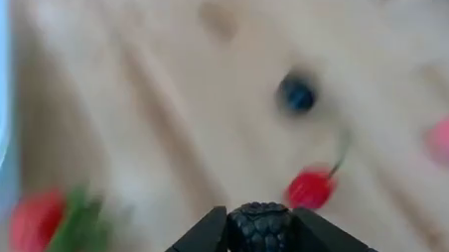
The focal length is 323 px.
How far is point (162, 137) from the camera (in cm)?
17.8
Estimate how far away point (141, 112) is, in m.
0.182
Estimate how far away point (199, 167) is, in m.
0.174
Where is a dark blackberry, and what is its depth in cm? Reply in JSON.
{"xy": [261, 246], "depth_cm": 9.5}
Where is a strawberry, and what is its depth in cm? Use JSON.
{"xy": [50, 227], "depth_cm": 12.4}
